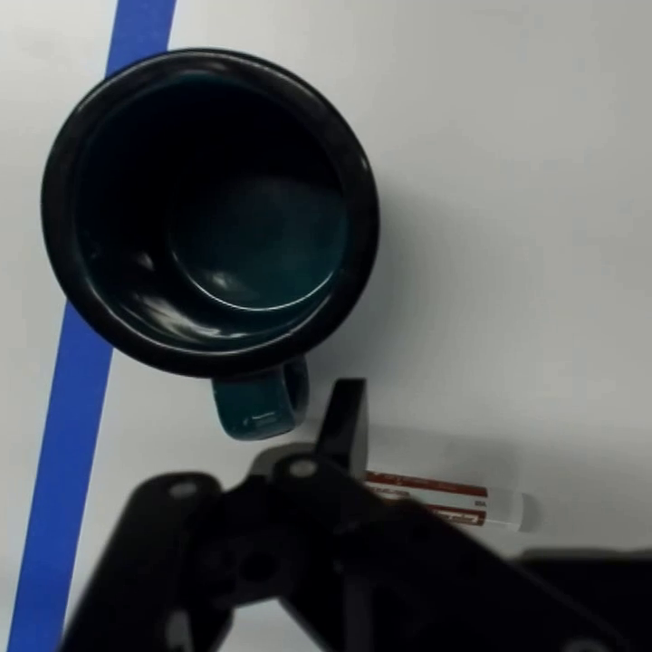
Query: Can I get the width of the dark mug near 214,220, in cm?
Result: approx. 10.4 cm
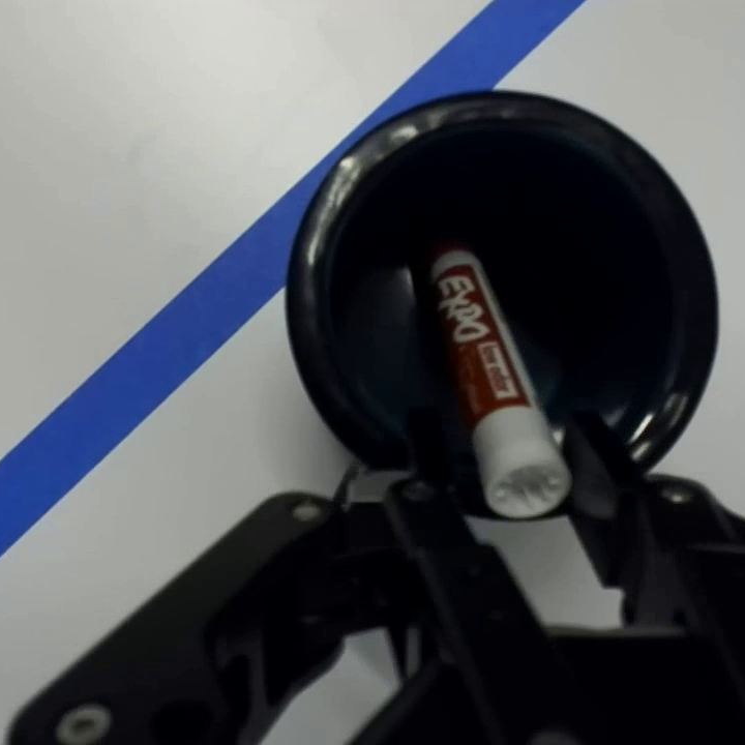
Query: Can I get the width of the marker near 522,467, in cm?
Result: approx. 1.7 cm
